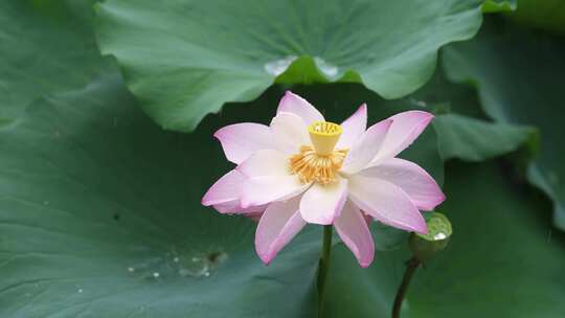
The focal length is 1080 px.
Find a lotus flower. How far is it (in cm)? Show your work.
Pixel: (323, 177)
Opposite edges: (217, 181), (436, 183)
Size in pixels = sqrt((436 - 217)**2 + (183 - 181)**2) = 219 px
Physical size ~ 17.8 cm
Depth = focal length * physical size / size in pixels = 1080 * 17.8 / 219 = 87.8 cm
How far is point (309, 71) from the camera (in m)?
1.14
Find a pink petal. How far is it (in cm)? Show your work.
Pixel: (409, 181)
Opposite edges: (379, 164), (443, 201)
Size in pixels = sqrt((443 - 379)**2 + (201 - 164)**2) = 74 px
Physical size ~ 6.0 cm
Depth = focal length * physical size / size in pixels = 1080 * 6.0 / 74 = 87.6 cm
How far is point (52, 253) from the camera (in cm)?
108.4
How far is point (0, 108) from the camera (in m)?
1.30
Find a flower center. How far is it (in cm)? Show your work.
Pixel: (319, 155)
Opposite edges: (308, 182), (332, 122)
Size in pixels = sqrt((332 - 308)**2 + (182 - 122)**2) = 65 px
Physical size ~ 5.2 cm
Depth = focal length * physical size / size in pixels = 1080 * 5.2 / 65 = 86.4 cm
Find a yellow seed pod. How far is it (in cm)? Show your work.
Pixel: (324, 136)
Opposite edges: (323, 155), (325, 121)
Size in pixels = sqrt((325 - 323)**2 + (155 - 121)**2) = 34 px
Physical size ~ 2.7 cm
Depth = focal length * physical size / size in pixels = 1080 * 2.7 / 34 = 85.8 cm
